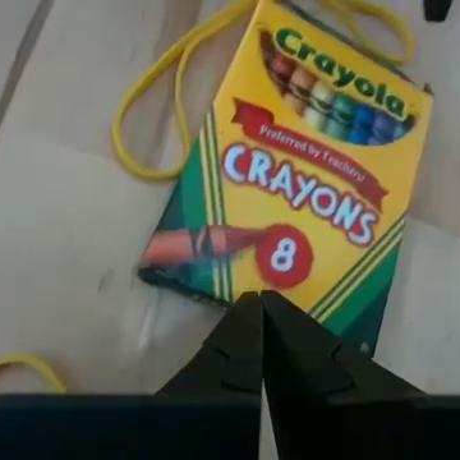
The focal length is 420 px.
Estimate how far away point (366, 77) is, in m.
0.134
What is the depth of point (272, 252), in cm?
11.1
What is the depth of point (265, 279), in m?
0.109
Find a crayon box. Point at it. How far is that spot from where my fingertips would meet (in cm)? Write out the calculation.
Where the fingertips would meet: pixel (261, 306), depth ≈ 11.0 cm
Crayon box: pixel (284, 219), depth ≈ 11.3 cm
Forward = object depth − fingertip depth = 11.3 − 11.0 = 0.3 cm
Right of the fingertips ≈ 0.7 cm
Down from the fingertips ≈ -2.3 cm
Total distance = √(forward² + right² + down²) = √(0.3² + 0.7² + (-2.3)²) = 2.4 cm
